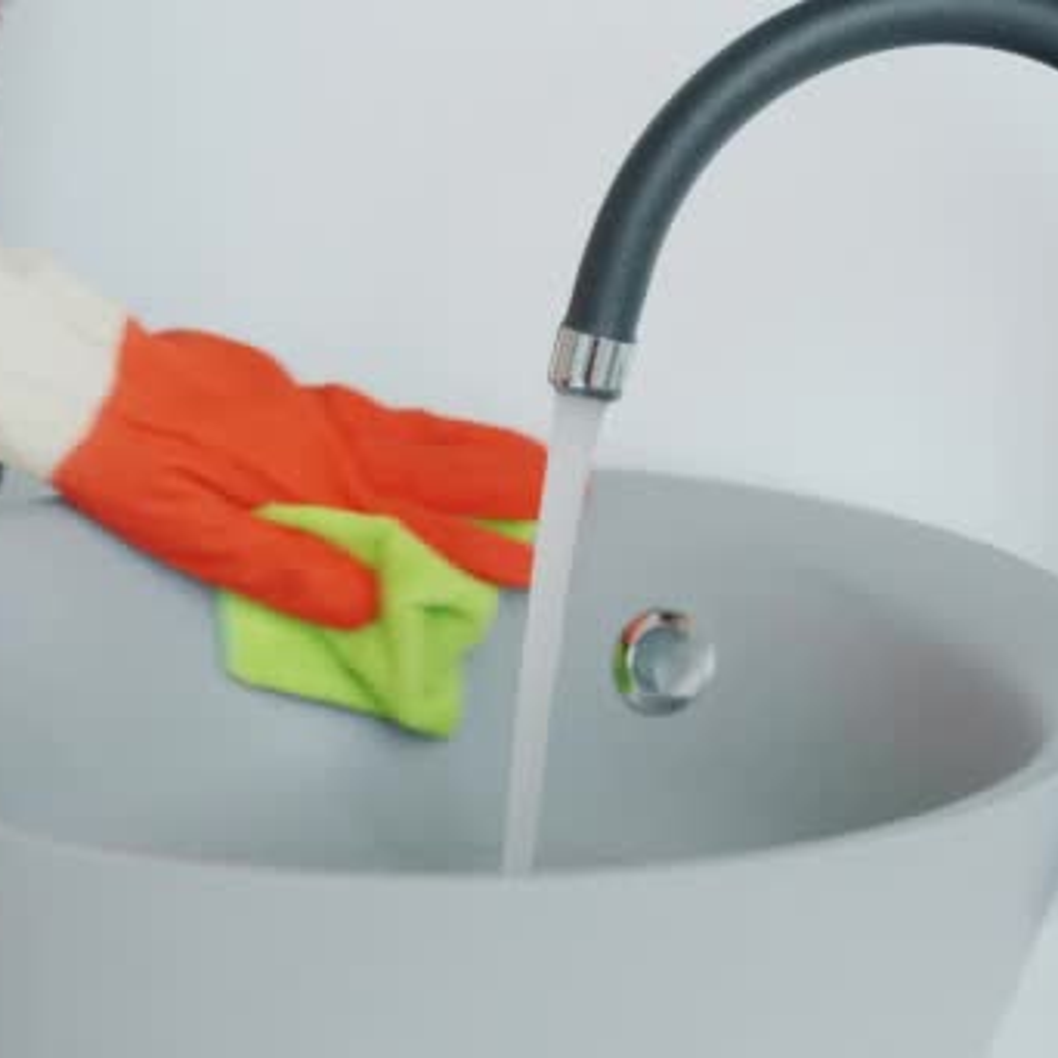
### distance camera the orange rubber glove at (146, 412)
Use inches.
The orange rubber glove at (146, 412) is at a depth of 34.2 inches.

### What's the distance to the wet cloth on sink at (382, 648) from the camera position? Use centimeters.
The range from the camera to the wet cloth on sink at (382, 648) is 88.3 centimeters.

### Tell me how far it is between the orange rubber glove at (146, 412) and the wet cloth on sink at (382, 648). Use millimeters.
Taking depth into account, the orange rubber glove at (146, 412) and the wet cloth on sink at (382, 648) are 112 millimeters apart.

